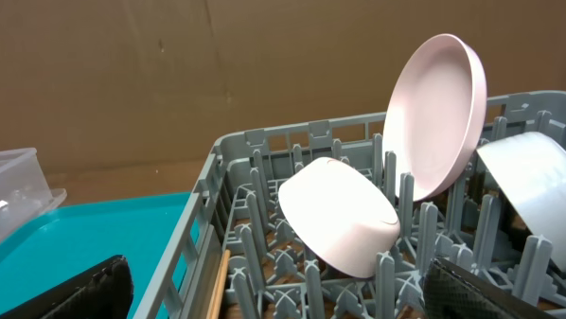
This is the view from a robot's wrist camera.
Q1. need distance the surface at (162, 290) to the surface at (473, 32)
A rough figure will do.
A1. 24 inches.

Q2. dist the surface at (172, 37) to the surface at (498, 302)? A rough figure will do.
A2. 24 inches.

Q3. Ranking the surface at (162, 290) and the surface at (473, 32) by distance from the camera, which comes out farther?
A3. The surface at (473, 32).

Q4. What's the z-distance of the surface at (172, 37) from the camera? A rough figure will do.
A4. 22 inches.

